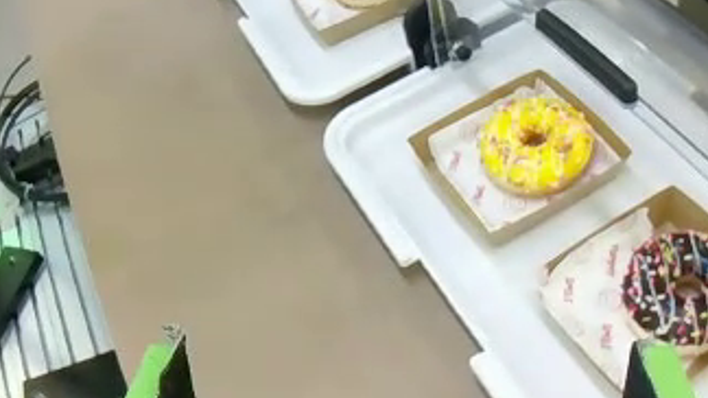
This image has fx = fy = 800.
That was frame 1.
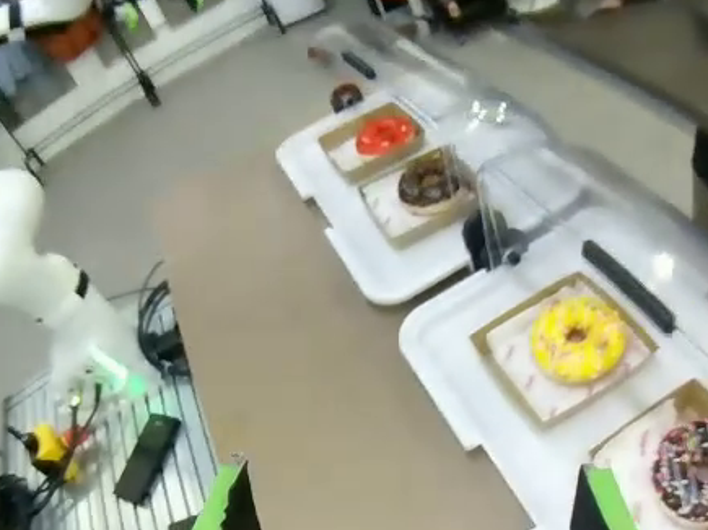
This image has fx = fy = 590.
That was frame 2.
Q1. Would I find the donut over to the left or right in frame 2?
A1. Right

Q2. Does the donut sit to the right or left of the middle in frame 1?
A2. Right

